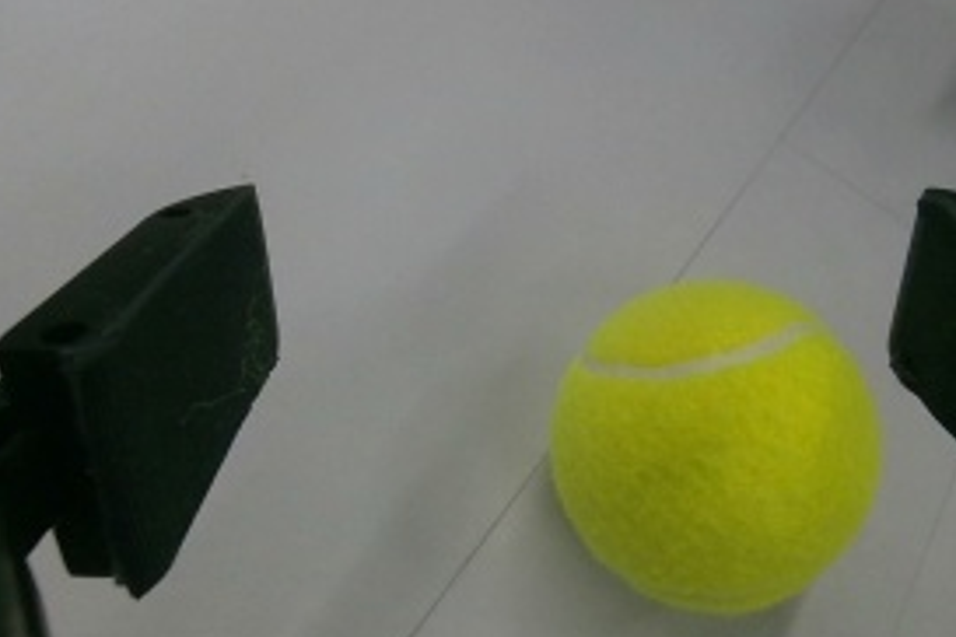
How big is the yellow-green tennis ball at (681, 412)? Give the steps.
Actual size: about 6.1 cm
Edges: (598, 329), (831, 561)
Size in pixels = sqrt((831 - 598)^2 + (561 - 329)^2) = 329 px
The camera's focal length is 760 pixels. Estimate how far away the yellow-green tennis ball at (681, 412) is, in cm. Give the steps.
Distance = focal length * actual size / size in pixels = 760 * 6.1 / 329 = 14.1 cm
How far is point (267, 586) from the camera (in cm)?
16.0
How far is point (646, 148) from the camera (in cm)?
24.4
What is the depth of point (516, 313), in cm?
20.4
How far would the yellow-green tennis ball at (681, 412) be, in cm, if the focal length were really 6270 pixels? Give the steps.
Distance = focal length * actual size / size in pixels = 6270 * 6.1 / 329 = 116.3 cm
